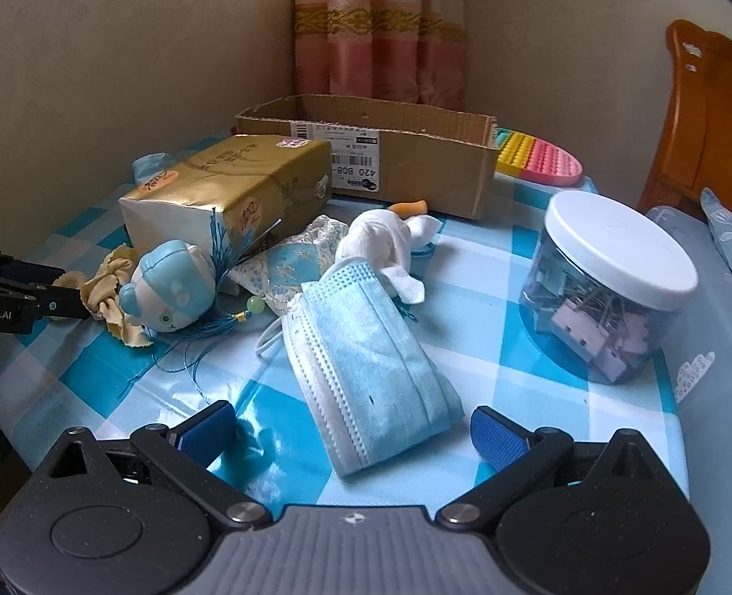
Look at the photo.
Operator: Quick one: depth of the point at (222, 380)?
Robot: It's 16.5 cm away.
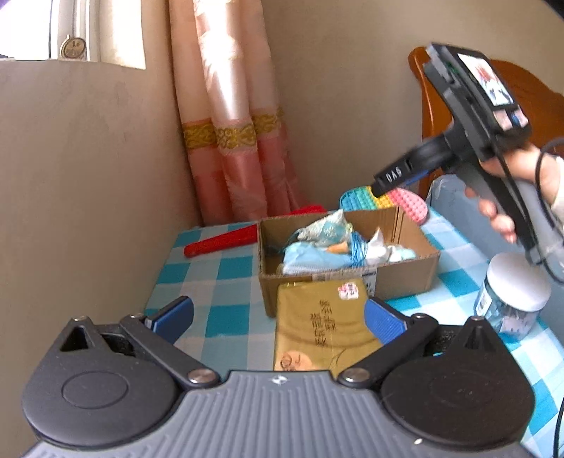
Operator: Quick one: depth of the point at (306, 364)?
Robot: It's 19.2 cm away.
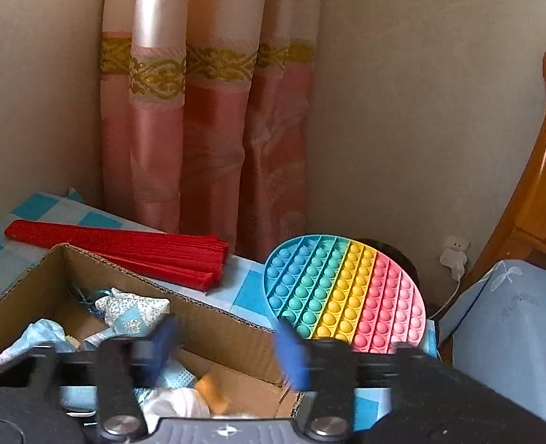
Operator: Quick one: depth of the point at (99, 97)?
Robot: It's 50.9 cm away.
